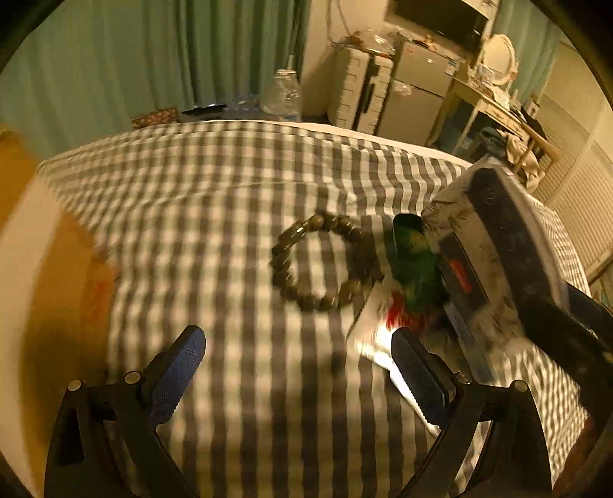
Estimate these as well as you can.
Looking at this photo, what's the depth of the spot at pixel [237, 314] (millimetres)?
It's about 143 mm away.
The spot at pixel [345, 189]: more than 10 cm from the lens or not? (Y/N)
Y.
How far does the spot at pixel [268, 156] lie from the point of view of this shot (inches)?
8 in or so.
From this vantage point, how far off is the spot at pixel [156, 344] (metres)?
It's roughly 0.13 m from the lens.
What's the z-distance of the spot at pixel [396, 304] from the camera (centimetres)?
Estimated at 15 cm.
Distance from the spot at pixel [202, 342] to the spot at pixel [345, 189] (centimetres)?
They're about 17 cm apart.
